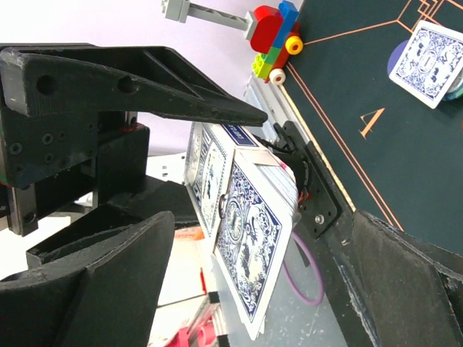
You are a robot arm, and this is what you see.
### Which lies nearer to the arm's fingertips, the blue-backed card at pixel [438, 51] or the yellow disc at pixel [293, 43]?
The blue-backed card is closer.

